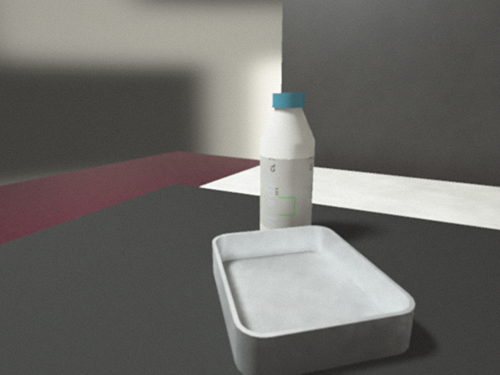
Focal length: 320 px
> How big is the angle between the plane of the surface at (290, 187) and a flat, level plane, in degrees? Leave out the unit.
90
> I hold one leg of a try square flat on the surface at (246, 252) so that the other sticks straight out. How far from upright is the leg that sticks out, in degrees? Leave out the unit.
90
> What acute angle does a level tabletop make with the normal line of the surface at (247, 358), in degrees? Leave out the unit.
0
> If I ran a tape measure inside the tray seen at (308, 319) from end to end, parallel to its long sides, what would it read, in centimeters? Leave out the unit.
12
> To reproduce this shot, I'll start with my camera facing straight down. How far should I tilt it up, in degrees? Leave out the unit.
75
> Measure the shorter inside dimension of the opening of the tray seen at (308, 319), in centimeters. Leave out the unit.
10
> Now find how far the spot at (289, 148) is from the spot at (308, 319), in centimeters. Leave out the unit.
14
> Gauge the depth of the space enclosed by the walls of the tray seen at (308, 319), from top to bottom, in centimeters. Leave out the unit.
2
